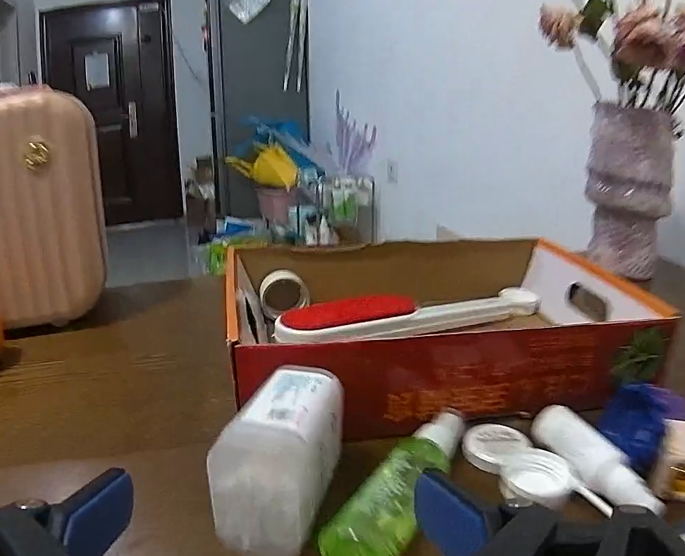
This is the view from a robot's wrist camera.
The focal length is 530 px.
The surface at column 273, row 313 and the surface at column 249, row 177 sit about 263 centimeters from each other.
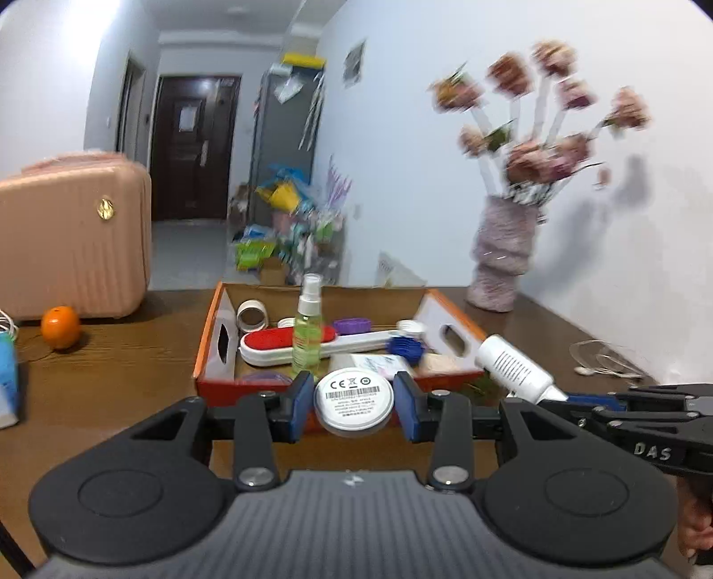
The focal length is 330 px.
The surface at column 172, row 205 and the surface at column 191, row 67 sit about 198 centimeters from each other.
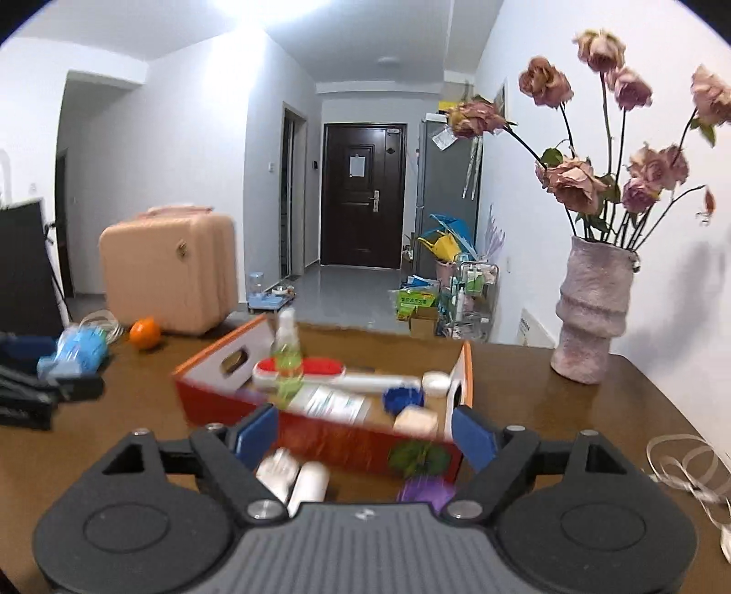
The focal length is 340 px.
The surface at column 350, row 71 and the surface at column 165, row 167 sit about 254 centimeters from each other.
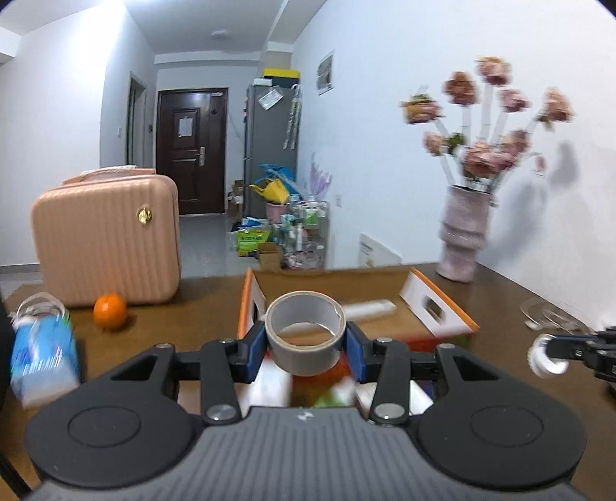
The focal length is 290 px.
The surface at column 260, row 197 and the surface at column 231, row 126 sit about 204 centimeters from each other.
